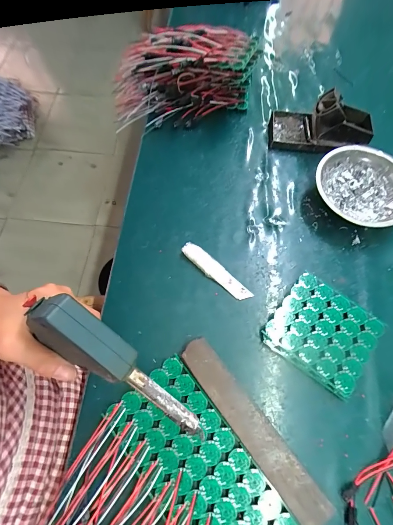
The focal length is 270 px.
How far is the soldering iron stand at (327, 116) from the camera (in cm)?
41.2
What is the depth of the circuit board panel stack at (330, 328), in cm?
32.1
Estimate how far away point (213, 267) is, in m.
0.35
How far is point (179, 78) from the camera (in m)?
0.38
